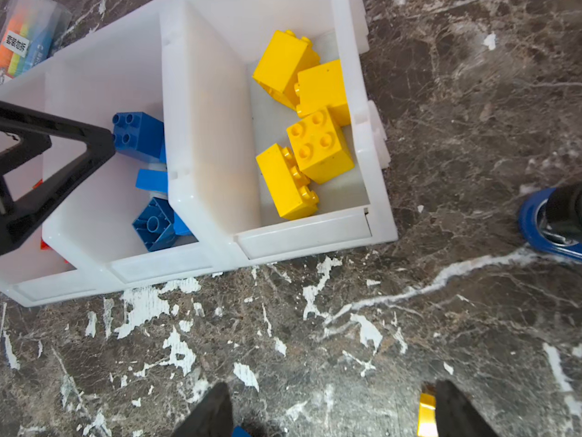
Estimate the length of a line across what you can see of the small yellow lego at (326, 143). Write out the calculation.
Physical span ≈ 3.4 cm
Endpoints: (296, 158), (343, 135)
Apparent span = √((343 − 296)² + (158 − 135)²) = 52 px
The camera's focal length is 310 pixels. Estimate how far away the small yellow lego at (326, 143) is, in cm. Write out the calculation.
Distance from the camera = focal length × physical span ÷ apparent span = 310 × 3.4 ÷ 52 = 20.3 cm
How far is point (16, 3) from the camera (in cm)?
39.6
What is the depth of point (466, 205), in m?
0.211
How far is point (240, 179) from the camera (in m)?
0.238
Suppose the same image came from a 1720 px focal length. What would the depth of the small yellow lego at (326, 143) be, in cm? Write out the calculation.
Distance from the camera = focal length × physical span ÷ apparent span = 1720 × 3.4 ÷ 52 = 112.5 cm
